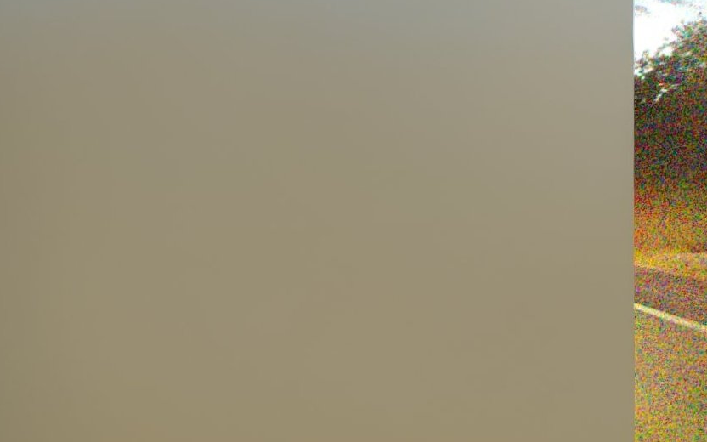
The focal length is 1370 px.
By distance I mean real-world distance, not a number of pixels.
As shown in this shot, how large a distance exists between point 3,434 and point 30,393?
1.88 meters

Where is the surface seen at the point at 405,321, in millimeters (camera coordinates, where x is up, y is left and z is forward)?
(-1138, -613, 16322)

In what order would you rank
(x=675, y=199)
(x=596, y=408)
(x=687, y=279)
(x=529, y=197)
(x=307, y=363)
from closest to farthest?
(x=596, y=408) < (x=307, y=363) < (x=529, y=197) < (x=687, y=279) < (x=675, y=199)

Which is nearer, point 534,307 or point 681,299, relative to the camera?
point 534,307

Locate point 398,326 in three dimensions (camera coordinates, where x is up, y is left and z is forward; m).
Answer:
(-1.14, -0.51, 15.69)

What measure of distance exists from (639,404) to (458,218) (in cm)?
773

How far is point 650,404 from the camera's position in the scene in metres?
10.2

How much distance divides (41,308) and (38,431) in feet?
29.6

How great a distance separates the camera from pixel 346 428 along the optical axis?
9006 mm

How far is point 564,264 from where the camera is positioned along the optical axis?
16.3 metres

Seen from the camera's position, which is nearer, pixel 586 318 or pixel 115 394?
pixel 115 394

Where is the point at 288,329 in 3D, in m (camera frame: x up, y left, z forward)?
(-1.14, 0.72, 15.16)

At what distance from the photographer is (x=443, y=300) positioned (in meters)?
19.4

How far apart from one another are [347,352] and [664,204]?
35100 mm

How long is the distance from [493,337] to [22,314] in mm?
5655

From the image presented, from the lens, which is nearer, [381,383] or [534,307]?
[381,383]

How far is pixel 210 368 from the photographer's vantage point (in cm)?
1183

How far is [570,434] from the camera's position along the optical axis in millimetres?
8871

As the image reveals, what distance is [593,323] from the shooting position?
16.5 m

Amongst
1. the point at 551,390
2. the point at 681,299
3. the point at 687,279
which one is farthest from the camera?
the point at 687,279

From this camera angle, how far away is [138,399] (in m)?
9.97

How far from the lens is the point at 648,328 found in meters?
15.8

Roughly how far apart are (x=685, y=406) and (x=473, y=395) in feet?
5.10
